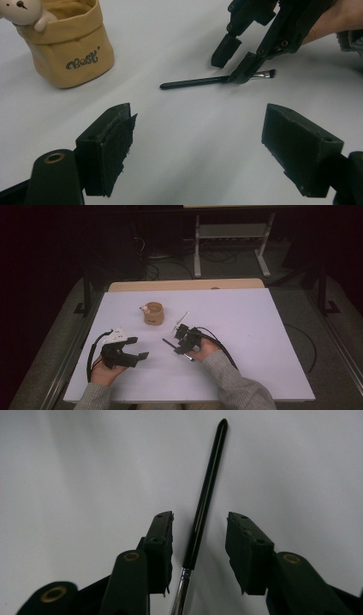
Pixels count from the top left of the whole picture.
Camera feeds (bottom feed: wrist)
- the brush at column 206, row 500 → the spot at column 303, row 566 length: 6.8 centimetres.
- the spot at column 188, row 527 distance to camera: 12.0 centimetres.
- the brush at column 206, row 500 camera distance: 11.8 centimetres.
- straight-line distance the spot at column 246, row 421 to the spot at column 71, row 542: 14.8 centimetres.
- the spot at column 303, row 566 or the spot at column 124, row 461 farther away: The spot at column 124, row 461.
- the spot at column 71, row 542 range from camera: 12.6 centimetres.
